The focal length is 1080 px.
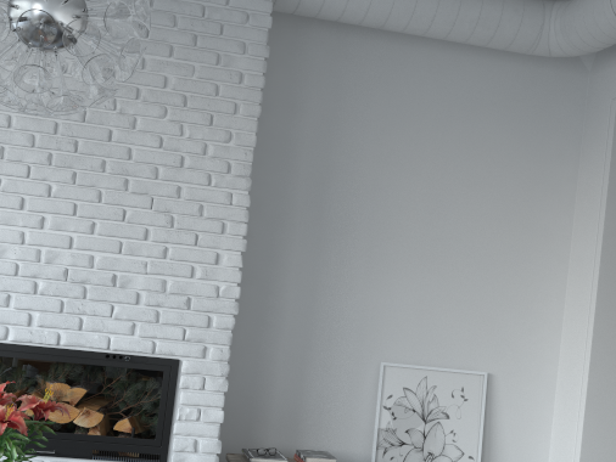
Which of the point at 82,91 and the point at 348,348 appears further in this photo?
the point at 348,348

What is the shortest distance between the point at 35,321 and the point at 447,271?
7.57ft

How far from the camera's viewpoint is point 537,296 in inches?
247

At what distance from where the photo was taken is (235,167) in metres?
5.39

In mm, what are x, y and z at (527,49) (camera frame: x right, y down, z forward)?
(1214, -1007, 5895)

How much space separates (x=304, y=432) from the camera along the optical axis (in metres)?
6.03

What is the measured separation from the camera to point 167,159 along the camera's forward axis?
5.34m

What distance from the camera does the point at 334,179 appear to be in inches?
240

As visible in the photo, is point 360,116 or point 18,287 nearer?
point 18,287

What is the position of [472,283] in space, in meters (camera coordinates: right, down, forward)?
(0.96, 0.31, 6.21)

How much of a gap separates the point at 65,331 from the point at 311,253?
1464 mm

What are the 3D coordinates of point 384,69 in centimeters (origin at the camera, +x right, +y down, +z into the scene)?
(44, -92, 615)

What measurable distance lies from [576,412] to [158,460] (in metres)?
2.33

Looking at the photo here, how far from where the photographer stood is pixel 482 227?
623cm

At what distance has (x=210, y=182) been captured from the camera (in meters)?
5.39

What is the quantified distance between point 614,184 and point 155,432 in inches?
111

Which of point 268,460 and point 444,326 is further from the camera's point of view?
point 444,326

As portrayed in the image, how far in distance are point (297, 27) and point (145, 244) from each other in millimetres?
1604

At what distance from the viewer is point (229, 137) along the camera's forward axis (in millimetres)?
5396

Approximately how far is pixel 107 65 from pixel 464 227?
3634 millimetres

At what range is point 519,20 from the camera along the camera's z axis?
5.79m
